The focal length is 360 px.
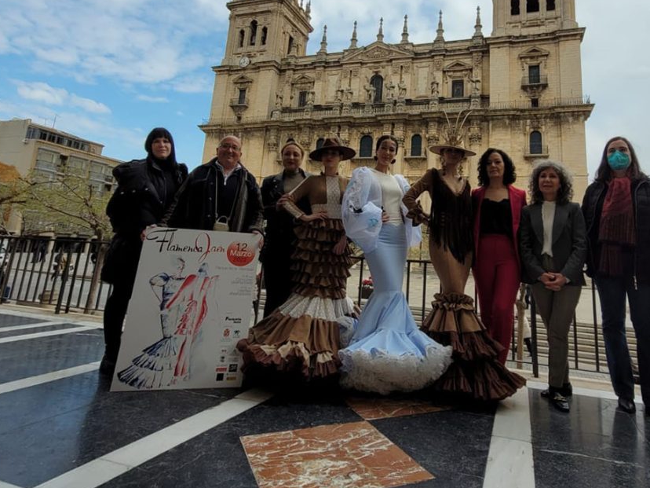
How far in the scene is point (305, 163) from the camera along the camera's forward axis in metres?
30.7

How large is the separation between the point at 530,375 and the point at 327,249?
247 centimetres

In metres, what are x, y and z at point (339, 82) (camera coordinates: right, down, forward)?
(1.68, -14.66, 33.19)

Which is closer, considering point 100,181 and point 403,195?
point 403,195

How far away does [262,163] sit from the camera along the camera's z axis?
33450 millimetres

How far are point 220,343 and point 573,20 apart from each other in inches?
1368

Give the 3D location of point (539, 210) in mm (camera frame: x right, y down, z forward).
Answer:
(1698, -268, 2592)

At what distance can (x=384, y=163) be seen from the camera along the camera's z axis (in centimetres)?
294

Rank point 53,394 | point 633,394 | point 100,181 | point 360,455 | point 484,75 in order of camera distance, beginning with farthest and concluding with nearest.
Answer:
point 100,181
point 484,75
point 53,394
point 633,394
point 360,455

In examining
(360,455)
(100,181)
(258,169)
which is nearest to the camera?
(360,455)

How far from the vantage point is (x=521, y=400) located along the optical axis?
8.09ft

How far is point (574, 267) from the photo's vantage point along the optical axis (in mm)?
2311

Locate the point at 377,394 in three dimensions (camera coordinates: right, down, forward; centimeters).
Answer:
(40, 107, 257)

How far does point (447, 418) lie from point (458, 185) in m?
1.68

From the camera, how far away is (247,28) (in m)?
36.6

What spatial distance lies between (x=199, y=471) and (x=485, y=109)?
29695 millimetres

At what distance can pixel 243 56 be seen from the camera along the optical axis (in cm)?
3612

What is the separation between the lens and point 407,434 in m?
1.94

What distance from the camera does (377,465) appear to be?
1634 millimetres

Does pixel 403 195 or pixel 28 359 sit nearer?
pixel 403 195

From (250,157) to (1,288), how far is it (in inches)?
1090

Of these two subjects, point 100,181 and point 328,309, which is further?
point 100,181

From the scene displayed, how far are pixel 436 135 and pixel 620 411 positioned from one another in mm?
28235
